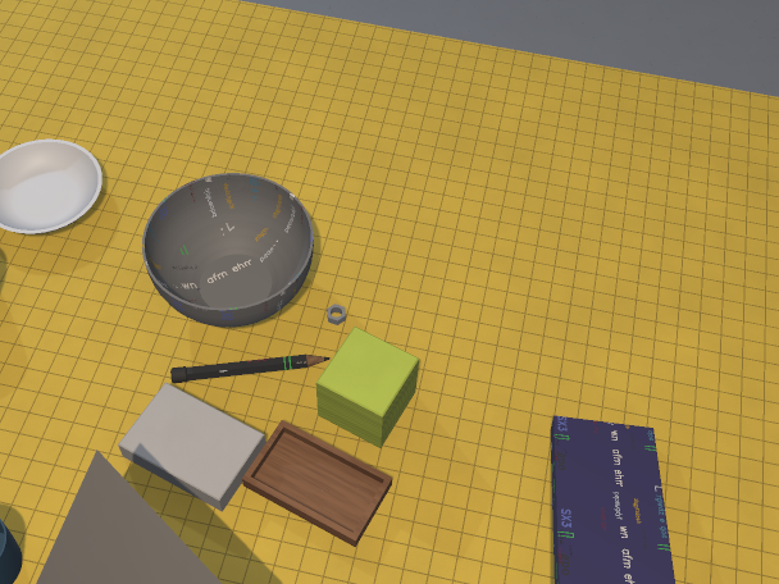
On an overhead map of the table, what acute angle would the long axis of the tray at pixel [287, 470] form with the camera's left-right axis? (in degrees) 29 deg
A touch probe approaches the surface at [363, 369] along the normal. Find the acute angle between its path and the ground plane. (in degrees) 90 deg
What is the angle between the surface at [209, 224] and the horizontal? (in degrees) 53 deg
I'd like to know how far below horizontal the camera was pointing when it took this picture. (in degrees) 57 deg
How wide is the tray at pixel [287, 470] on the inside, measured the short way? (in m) 0.04 m
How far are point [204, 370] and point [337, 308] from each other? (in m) 0.11 m
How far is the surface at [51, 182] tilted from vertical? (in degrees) 90 deg
